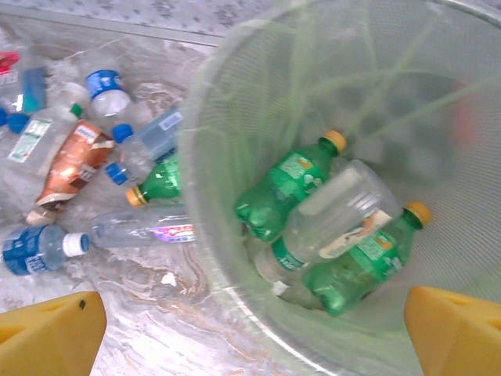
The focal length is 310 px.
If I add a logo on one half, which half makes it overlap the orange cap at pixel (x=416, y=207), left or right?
right

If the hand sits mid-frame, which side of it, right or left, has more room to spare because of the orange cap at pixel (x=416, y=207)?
left

